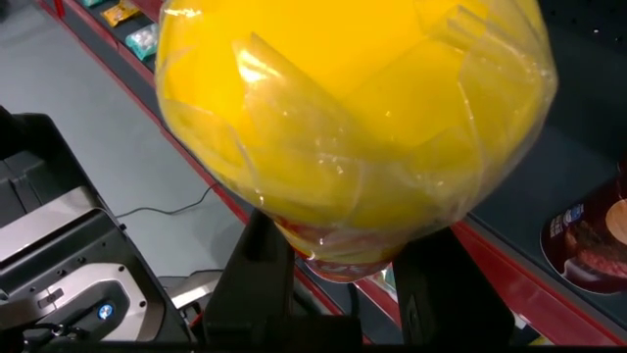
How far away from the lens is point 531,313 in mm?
255

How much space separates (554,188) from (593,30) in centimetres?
22.8

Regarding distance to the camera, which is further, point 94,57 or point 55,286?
point 94,57

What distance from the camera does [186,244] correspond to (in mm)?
1244

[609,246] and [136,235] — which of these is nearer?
[609,246]

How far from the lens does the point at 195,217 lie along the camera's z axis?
4.205 feet

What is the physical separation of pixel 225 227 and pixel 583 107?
1.129 m

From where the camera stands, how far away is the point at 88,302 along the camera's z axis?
40.8cm

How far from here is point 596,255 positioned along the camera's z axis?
0.199m

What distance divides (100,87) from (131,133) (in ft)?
1.228

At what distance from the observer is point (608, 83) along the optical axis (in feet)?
1.113

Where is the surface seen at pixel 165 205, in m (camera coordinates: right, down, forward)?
(-0.596, 0.114, 1.314)

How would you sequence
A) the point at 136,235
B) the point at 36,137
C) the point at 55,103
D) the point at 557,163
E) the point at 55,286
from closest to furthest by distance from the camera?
1. the point at 557,163
2. the point at 55,286
3. the point at 36,137
4. the point at 136,235
5. the point at 55,103

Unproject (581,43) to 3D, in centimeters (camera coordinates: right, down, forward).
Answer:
(31.3, -15.6, 37.4)

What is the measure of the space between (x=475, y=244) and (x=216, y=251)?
1.092m

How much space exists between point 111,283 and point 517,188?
477 mm

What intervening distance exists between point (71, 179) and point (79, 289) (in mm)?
159

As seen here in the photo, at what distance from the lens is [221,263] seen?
1.196 m

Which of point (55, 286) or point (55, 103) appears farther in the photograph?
point (55, 103)

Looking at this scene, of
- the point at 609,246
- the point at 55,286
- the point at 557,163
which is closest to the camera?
the point at 609,246

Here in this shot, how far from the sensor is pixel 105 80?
5.403 feet

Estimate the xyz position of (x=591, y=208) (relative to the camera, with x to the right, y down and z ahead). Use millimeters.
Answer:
(170, 19, 196)

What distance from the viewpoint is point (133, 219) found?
131.2 centimetres
